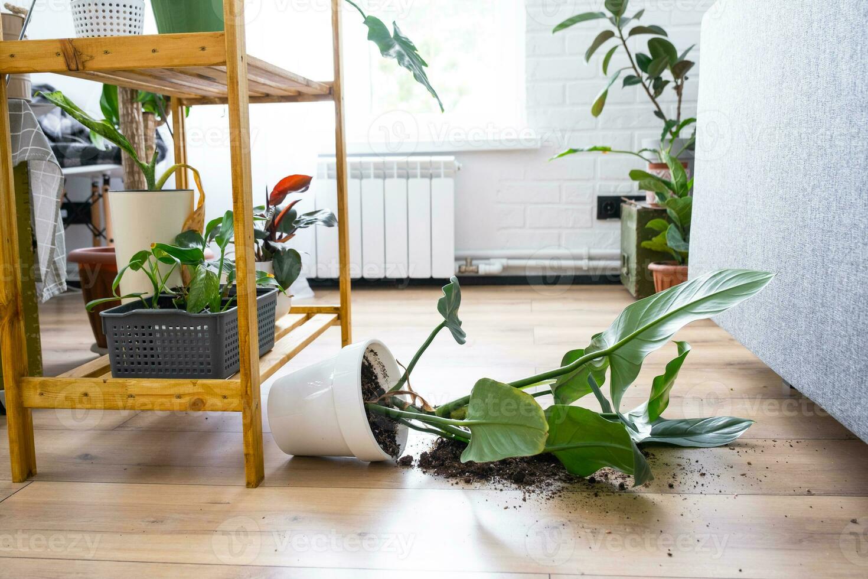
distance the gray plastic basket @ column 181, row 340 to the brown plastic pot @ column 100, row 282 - 0.78 m
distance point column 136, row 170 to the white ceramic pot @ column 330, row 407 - 1.01 m
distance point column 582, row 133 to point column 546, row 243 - 0.36 m
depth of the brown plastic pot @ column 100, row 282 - 2.39 m
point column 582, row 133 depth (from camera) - 3.34 m
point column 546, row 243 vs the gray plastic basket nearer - the gray plastic basket
